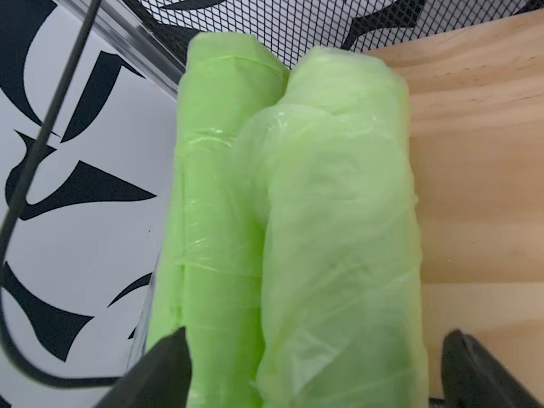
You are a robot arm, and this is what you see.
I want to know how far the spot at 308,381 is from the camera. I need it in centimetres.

9.9 centimetres

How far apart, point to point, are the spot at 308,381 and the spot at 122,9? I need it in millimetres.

423 millimetres

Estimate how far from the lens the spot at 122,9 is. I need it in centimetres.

39.5 centimetres

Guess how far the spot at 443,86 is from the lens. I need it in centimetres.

15.5 centimetres

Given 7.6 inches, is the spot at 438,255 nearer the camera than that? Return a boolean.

True

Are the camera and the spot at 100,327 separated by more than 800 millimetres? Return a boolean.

False

